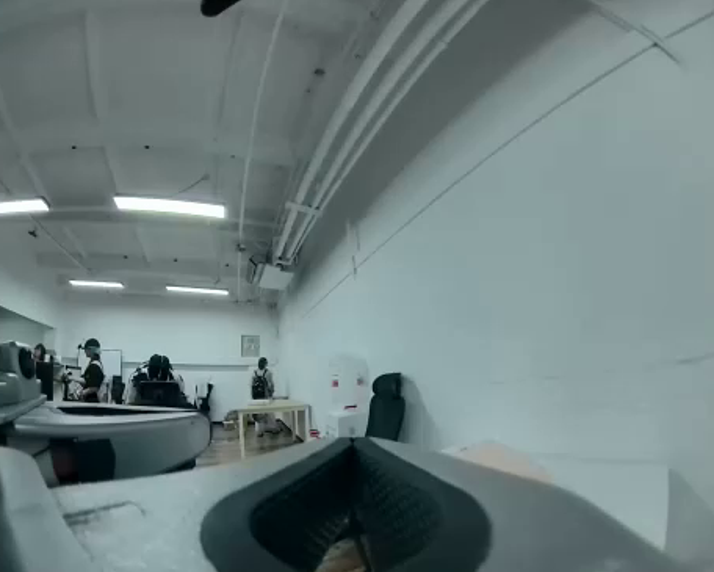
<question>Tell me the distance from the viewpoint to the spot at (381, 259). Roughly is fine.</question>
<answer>Depth: 6 feet.</answer>
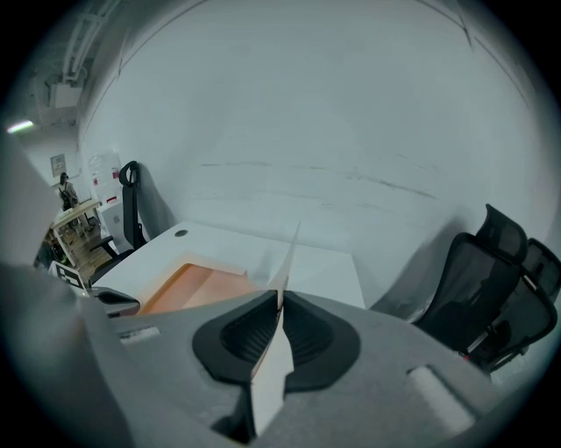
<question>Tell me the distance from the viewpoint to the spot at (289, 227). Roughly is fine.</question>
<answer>Depth: 2 feet.</answer>
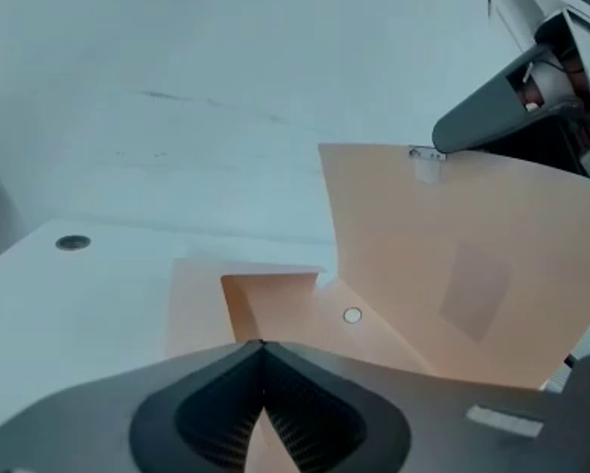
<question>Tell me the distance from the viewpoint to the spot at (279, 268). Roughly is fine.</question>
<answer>Depth: 1 foot.</answer>
